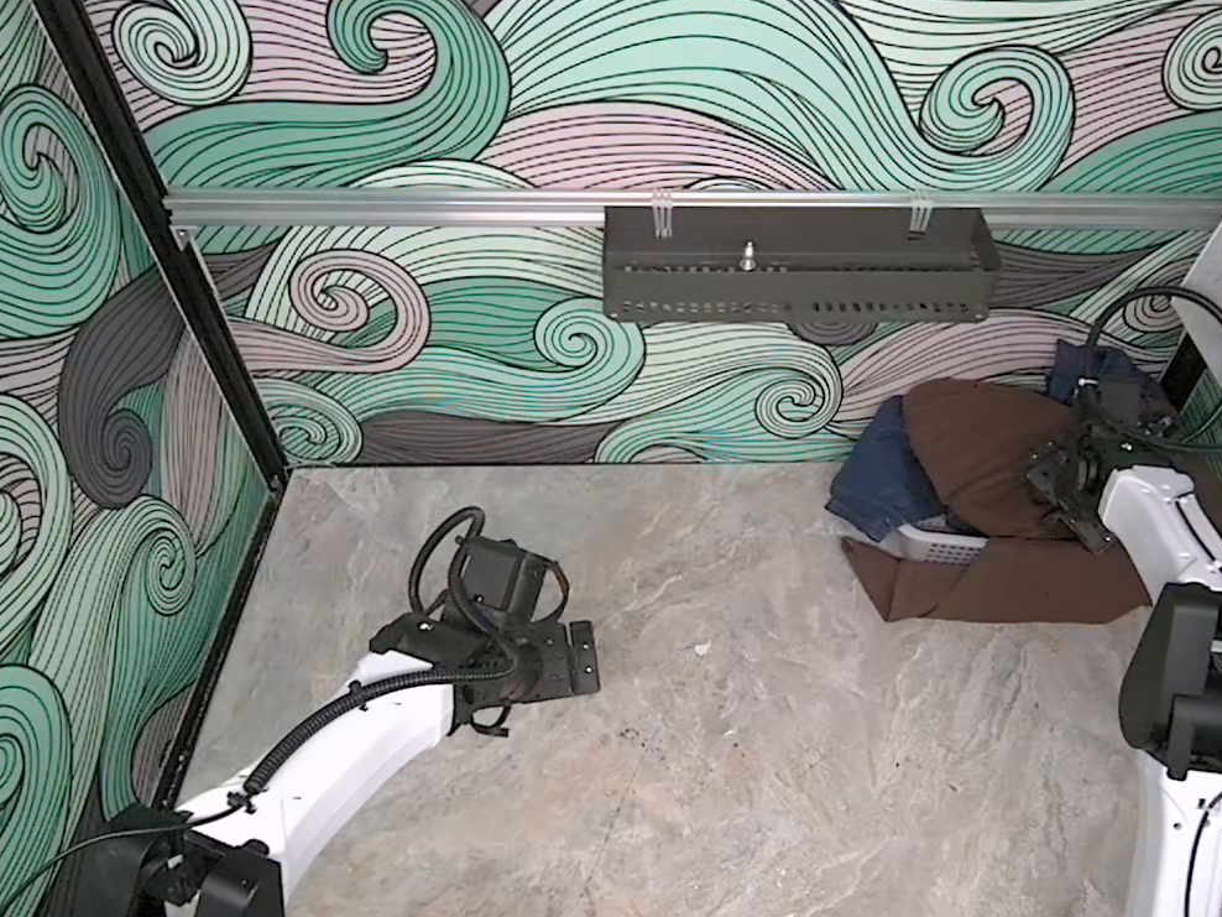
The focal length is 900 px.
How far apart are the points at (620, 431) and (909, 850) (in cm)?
66.0
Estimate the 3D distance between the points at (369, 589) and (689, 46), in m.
0.706
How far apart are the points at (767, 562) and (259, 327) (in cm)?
70.0
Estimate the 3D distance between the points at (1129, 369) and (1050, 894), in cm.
65.8
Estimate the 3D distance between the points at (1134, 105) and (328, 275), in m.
0.902
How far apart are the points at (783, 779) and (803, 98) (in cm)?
70.3
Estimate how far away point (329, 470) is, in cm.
125.7
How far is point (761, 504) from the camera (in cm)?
121.4
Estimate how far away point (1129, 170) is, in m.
0.973
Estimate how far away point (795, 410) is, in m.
1.237
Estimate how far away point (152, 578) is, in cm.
99.5
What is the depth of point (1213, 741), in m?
0.631
